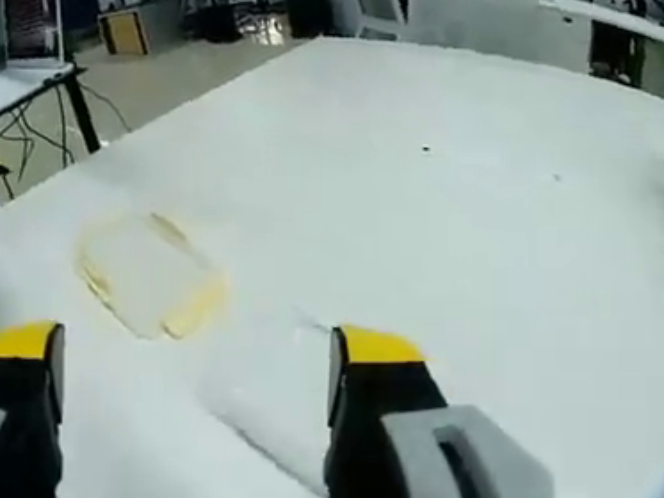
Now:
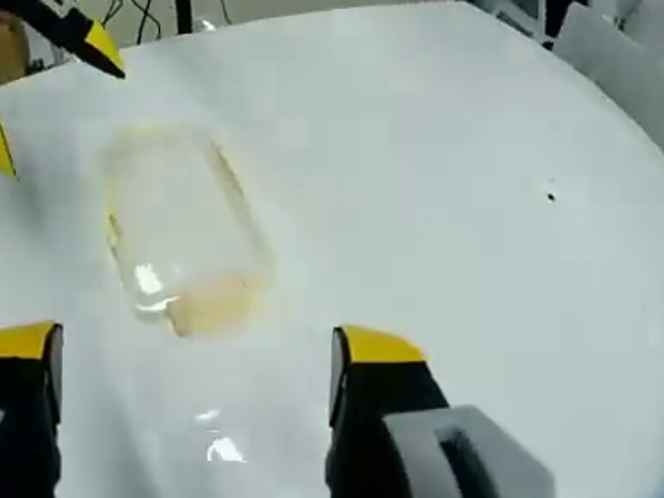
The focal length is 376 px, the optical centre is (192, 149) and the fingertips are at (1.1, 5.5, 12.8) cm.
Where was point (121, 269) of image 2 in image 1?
[116, 314]
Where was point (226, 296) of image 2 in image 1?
[195, 303]
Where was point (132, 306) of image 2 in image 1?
[133, 333]
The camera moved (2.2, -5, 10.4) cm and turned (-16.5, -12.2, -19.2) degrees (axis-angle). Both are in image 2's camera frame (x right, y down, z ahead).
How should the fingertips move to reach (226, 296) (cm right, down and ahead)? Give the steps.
Match in image 1: (195, 303)
Lens distortion: small
With the camera's turn undone = (195, 303) rotated by (16.5, 12.2, 19.2) degrees = (241, 196)
Disparity in y = 196 - 296 = -100 px
Pixels from centre = 196 - 149 = 47 px
Depth = (focal length * move down - pixels from centre * move ahead) / disparity = (376 * (-5) - 47 * 10.4) / (-100) = (-1880 - 488.8) / (-100) = -2368.8 / (-100) = 23.7 cm
Right of the camera: about 2.3 cm
Down from the camera: about 9.9 cm
From the fingertips = (right, down, depth) - fingertips = (2.3, 9.9, 23.7) - (1.1, 5.5, 12.8) = (1.2, 4.4, 10.9) cm
Between the fingers? no
